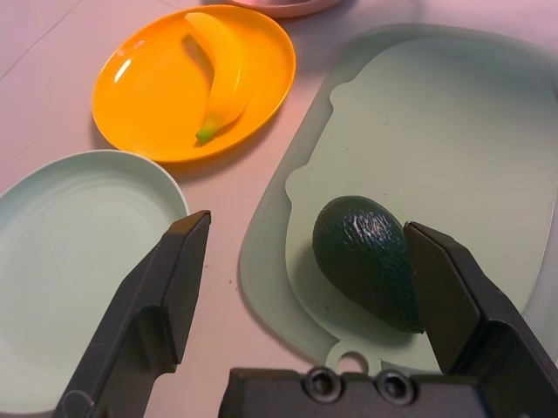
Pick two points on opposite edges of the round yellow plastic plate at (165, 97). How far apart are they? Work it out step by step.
True size ≈ 20.9 cm
Edges: (100, 130), (288, 36)
Apparent size = √((288 - 100)² + (130 - 36)²) = 210 px
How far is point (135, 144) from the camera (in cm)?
33.3
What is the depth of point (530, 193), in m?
0.26
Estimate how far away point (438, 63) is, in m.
0.33
